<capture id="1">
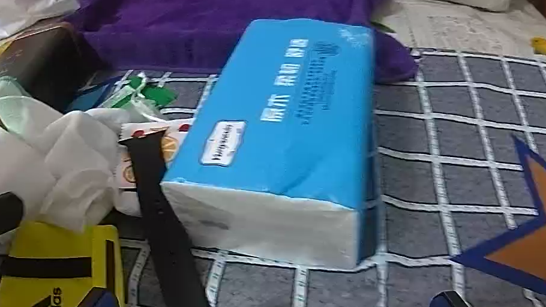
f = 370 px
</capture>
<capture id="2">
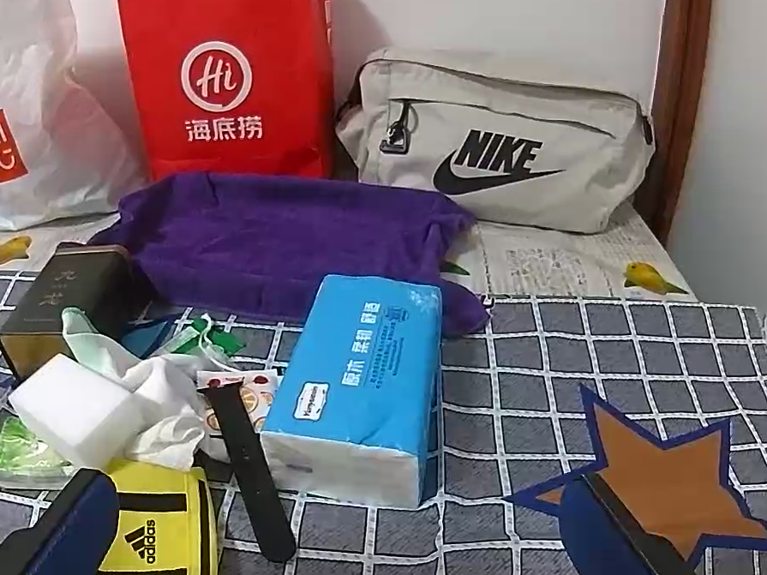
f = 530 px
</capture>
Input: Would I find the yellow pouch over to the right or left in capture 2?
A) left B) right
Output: A)
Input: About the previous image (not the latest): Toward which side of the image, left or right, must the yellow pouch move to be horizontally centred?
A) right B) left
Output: A)
